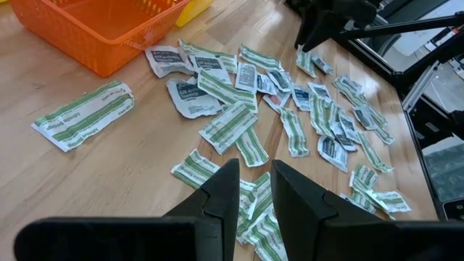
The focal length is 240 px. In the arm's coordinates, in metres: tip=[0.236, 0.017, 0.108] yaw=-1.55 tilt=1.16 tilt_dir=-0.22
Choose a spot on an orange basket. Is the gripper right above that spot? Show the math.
Orange basket: at (71, 19)
Where the gripper would land: (177, 242)
Gap right in the picture ≈ -0.130 m
Gap up in the picture ≈ 0.127 m
Picture right, in the arm's axes = (cos(yaw), sin(yaw)) = (cos(-1.55), sin(-1.55)) = (0.021, -1.000)
Picture up, in the arm's axes = (-sin(yaw), cos(yaw)) = (1.000, 0.021)
Move = gap right * picture right + gap up * picture up = -0.130 * (0.021, -1.000) + 0.127 * (1.000, 0.021) = (0.124, 0.133) m
Goal = tip + move = (0.236, 0.017) + (0.124, 0.133) = (0.360, 0.150) m
Length of the move = sqrt(0.124^2 + 0.133^2) = 0.182 m
Lined up (within 0.02 m)? 0.182 >= 0.02, so no
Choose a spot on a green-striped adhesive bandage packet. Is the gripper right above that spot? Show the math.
Green-striped adhesive bandage packet: at (76, 122)
Where the gripper would land: (177, 242)
Gap right in the picture ≈ -0.104 m
Gap up in the picture ≈ 0.079 m
Picture right, in the arm's axes = (cos(yaw), sin(yaw)) = (cos(-1.55), sin(-1.55)) = (0.021, -1.000)
Picture up, in the arm's axes = (-sin(yaw), cos(yaw)) = (1.000, 0.021)
Move = gap right * picture right + gap up * picture up = -0.104 * (0.021, -1.000) + 0.079 * (1.000, 0.021) = (0.077, 0.106) m
Goal = tip + move = (0.236, 0.017) + (0.077, 0.106) = (0.313, 0.123) m
Length of the move = sqrt(0.077^2 + 0.106^2) = 0.131 m
Lined up (within 0.02 m)? 0.131 >= 0.02, so no
